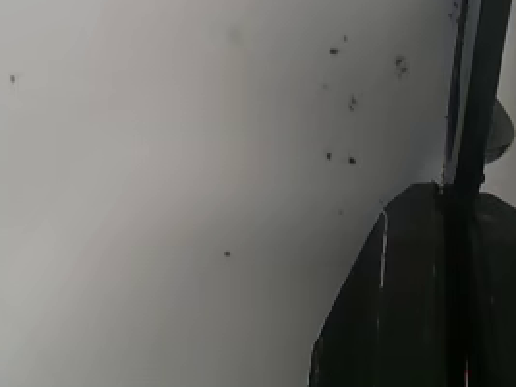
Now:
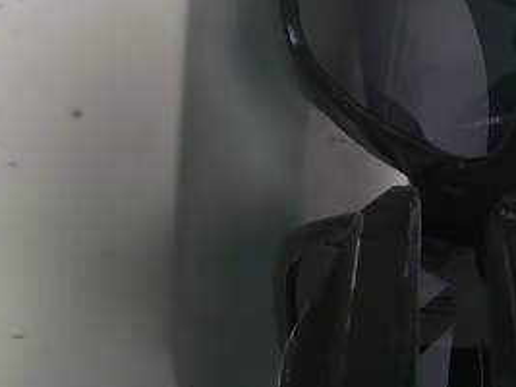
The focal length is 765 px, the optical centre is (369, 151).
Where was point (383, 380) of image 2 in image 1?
on the gripper
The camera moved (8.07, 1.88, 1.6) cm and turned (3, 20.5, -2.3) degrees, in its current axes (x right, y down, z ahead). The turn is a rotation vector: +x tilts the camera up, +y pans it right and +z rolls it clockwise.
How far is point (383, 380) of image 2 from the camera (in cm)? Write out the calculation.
In image 1: it moves with the camera, so can't triangulate
Depth ≈ 8.3 cm
